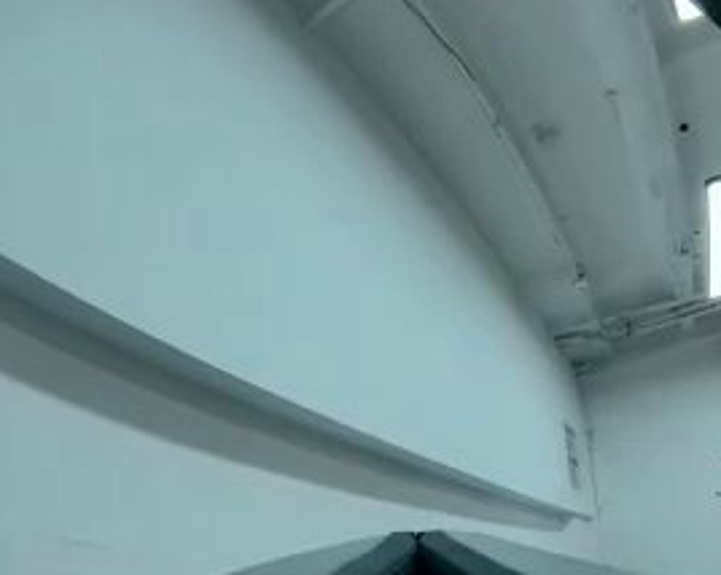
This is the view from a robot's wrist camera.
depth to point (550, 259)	2.9 m.
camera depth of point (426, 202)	2.1 m.
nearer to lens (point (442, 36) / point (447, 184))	Point (442, 36).
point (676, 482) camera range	2.8 m.
